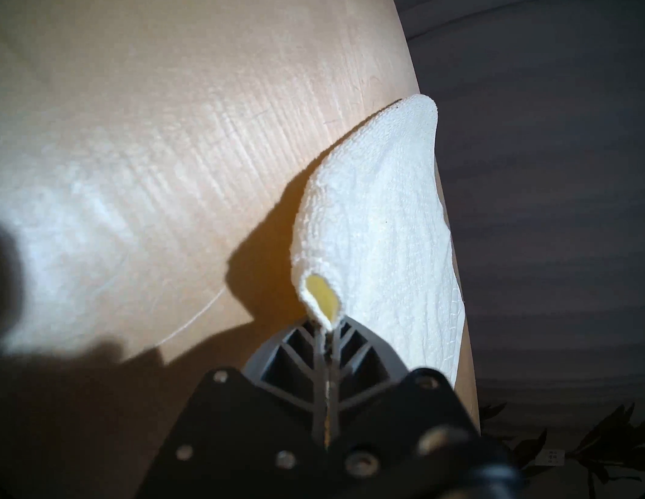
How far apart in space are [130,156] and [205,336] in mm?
60

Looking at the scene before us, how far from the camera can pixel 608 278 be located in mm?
840

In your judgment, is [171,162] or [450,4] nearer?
[171,162]

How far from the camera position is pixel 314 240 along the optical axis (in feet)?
0.407

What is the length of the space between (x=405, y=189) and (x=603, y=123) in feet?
2.920

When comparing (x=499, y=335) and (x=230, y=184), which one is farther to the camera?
(x=499, y=335)

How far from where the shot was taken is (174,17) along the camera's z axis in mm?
88

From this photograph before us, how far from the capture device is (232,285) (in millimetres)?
106

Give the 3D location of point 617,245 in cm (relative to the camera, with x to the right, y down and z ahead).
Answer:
(95.2, -0.3, 78.1)

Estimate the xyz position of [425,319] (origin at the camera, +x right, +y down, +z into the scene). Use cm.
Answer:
(8.9, 6.1, 25.3)

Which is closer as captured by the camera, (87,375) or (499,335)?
(87,375)

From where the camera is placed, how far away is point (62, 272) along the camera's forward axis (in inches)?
2.48

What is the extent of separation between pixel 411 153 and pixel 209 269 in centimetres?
21.4

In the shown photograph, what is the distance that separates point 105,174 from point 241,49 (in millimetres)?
80

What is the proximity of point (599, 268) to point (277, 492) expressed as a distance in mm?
1229

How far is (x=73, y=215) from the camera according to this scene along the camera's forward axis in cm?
6.6

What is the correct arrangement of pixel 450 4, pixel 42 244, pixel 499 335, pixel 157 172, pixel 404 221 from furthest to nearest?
pixel 499 335, pixel 450 4, pixel 404 221, pixel 157 172, pixel 42 244

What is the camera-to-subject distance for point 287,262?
130 millimetres

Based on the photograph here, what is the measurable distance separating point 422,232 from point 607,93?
88.0cm

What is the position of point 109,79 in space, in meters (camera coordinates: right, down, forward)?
(-0.060, -0.047, 0.072)

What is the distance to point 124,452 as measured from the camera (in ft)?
0.228

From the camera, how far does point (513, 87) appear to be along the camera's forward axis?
2.414ft

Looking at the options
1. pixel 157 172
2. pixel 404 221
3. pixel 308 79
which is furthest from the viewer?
pixel 404 221
